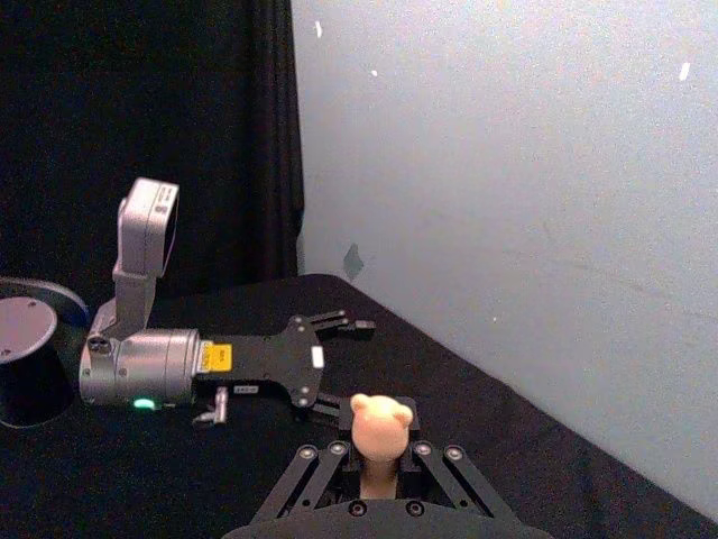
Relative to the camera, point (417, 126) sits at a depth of 62.4 centimetres.
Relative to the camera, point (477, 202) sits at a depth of 55.6 centimetres.
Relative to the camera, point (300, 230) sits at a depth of 100.7 centimetres.
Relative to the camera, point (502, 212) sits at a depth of 52.6 centimetres.
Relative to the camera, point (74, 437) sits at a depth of 43.3 centimetres.
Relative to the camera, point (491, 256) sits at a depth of 55.0 centimetres.
